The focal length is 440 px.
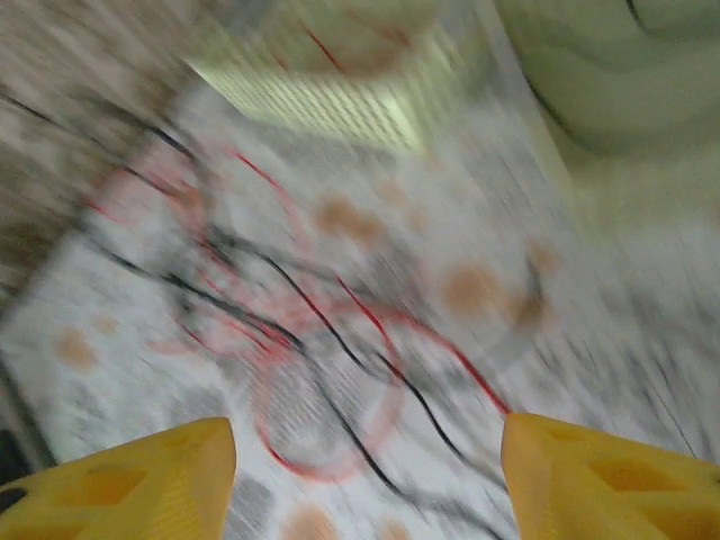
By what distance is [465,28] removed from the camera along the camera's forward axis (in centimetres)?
33.4

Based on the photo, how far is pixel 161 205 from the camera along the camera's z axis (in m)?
0.520

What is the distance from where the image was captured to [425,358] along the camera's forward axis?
11.84 inches

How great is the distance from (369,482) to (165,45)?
0.649 metres

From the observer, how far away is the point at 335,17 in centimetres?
53.7

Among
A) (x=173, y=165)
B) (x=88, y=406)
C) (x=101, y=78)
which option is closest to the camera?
(x=88, y=406)

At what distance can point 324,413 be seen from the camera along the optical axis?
31.3 centimetres

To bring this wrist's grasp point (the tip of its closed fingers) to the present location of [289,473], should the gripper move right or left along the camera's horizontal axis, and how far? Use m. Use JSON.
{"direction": "left", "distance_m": 0.052}

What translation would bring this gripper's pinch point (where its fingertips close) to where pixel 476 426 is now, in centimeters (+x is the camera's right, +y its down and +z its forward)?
(6.8, 6.0, 17.4)

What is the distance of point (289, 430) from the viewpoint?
0.318 meters

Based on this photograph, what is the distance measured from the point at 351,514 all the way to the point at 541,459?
237 mm

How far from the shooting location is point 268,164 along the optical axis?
469 millimetres

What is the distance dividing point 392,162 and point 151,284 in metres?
0.281

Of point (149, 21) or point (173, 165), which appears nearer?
point (173, 165)

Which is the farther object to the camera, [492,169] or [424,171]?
[424,171]

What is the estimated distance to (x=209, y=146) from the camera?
1.754ft

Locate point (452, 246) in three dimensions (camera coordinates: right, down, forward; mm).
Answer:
(67, -17, 331)

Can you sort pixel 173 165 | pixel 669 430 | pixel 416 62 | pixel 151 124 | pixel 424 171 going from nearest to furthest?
pixel 669 430
pixel 416 62
pixel 424 171
pixel 173 165
pixel 151 124

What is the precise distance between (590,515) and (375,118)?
335 mm

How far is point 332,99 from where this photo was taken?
36.5 cm

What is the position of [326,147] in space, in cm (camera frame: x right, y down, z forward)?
(-3.7, -12.2, 44.2)

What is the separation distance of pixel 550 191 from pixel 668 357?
0.441ft

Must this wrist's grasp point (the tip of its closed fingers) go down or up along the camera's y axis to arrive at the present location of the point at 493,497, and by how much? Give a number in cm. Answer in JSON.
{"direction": "down", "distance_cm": 9.4}

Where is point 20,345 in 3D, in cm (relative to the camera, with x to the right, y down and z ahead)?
(-40.3, 9.0, 51.1)

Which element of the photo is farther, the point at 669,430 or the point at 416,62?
the point at 416,62

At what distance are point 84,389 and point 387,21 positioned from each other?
0.502 meters

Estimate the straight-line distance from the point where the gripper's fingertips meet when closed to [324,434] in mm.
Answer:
228
